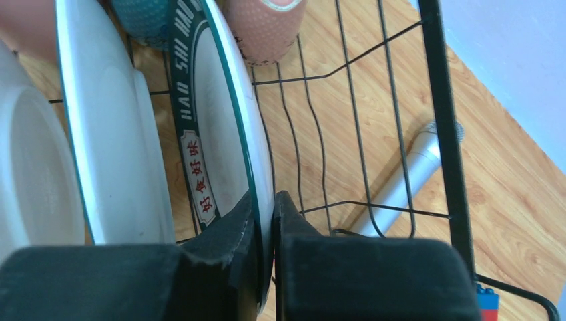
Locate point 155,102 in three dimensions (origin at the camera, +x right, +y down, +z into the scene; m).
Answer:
(-0.115, -0.052, 0.265)

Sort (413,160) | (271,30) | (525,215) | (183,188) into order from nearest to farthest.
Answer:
(271,30), (183,188), (413,160), (525,215)

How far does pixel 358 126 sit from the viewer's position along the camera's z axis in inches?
13.08

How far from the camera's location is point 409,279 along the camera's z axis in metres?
0.032

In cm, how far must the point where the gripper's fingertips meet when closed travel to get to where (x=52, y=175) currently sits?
11.8

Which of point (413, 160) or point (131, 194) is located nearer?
point (131, 194)

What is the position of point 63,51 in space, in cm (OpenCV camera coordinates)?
(-6.7, -3.3, 8.8)

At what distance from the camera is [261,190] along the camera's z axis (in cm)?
10.2

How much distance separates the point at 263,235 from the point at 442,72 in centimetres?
16.0

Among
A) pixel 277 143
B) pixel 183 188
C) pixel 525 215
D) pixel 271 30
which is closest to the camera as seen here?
pixel 271 30

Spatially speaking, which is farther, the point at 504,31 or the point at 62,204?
the point at 504,31

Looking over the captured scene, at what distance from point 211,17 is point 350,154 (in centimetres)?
25.5

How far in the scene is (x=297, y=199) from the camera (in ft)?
1.016

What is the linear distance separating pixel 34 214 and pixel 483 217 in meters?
0.491

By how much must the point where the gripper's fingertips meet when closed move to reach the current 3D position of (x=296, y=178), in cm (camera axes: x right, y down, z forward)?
(2.4, 0.3, 16.1)

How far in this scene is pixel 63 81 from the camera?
0.281 ft

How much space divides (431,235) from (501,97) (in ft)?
0.770

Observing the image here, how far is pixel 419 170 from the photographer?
1.068ft

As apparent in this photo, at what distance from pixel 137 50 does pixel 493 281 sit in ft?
1.063

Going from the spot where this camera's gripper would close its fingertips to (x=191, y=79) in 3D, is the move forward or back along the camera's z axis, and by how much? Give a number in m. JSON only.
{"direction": "forward", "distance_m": 0.061}

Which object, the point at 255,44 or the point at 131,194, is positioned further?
the point at 255,44

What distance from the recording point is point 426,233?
14.57 inches

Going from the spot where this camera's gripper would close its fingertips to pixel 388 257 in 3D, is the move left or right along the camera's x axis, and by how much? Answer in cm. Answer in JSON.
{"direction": "right", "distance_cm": 1.8}

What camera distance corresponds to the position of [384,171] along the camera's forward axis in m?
0.351

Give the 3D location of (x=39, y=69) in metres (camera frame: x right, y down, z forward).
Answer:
(-0.203, -0.075, 0.239)

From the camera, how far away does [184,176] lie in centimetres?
26.6

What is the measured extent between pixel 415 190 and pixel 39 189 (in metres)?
0.331
